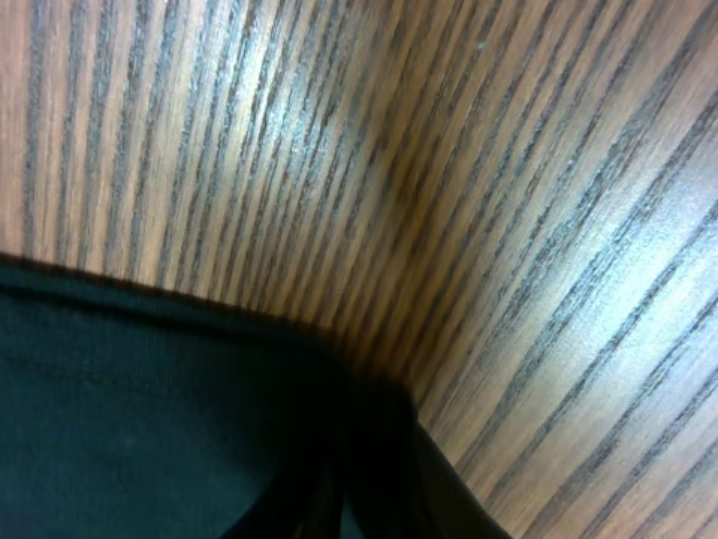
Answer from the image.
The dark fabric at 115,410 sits 0.049 meters from the gripper's fingertips.
